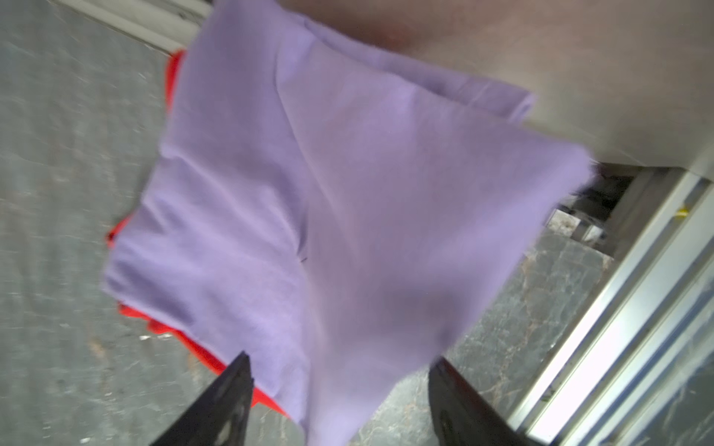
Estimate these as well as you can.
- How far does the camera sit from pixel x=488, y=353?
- 20.4 cm.
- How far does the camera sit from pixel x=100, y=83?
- 19.4 cm.
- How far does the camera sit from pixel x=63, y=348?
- 25.4 cm.
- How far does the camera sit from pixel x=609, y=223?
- 18.8 cm.
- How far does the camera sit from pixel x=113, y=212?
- 21.5 cm.
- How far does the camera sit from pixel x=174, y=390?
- 24.9 cm.
